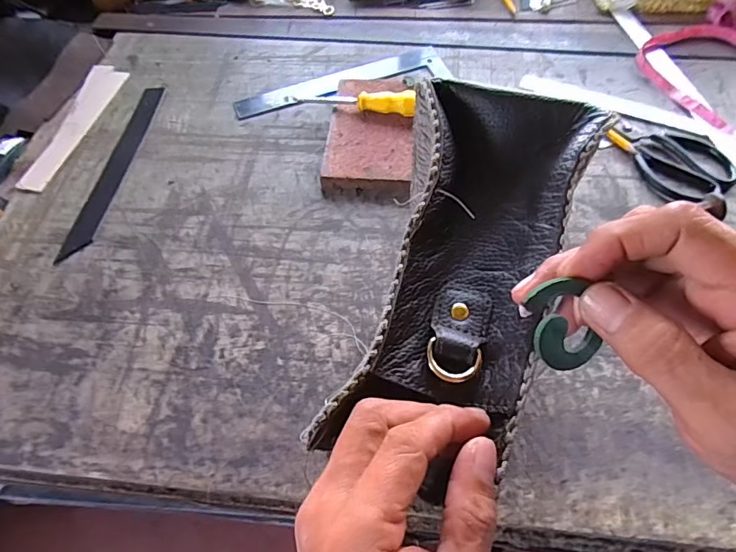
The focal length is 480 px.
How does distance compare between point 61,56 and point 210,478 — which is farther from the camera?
point 61,56

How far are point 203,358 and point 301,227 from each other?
18.4cm

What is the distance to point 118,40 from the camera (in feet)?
2.617

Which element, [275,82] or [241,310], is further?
[275,82]

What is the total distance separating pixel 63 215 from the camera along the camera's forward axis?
0.598 metres

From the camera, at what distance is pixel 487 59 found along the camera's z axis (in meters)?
0.716

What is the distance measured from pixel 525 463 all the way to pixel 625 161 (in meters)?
0.397

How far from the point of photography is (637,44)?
70.8 centimetres

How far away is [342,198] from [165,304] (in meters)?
0.235

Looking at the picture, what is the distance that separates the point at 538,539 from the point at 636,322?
321 millimetres

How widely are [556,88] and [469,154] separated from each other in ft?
1.620

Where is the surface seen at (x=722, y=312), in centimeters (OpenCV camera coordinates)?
(12.2, 1.3, 16.5)

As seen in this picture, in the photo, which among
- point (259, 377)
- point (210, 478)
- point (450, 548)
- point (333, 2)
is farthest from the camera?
point (333, 2)

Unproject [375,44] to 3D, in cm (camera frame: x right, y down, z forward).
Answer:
(1.1, -35.8, 74.0)

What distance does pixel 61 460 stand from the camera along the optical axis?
1.436 ft

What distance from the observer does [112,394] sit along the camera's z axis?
0.468m

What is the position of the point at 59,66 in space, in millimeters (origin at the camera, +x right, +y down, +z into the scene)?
(-495, -337, 769)

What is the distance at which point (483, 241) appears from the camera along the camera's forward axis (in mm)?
253

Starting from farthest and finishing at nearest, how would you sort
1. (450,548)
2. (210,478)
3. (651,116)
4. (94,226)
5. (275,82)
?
1. (275,82)
2. (651,116)
3. (94,226)
4. (210,478)
5. (450,548)

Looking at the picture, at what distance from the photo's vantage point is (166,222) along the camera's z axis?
579 millimetres

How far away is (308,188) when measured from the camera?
59.8cm

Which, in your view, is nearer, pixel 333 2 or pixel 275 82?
pixel 275 82

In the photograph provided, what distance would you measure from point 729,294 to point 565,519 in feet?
0.985
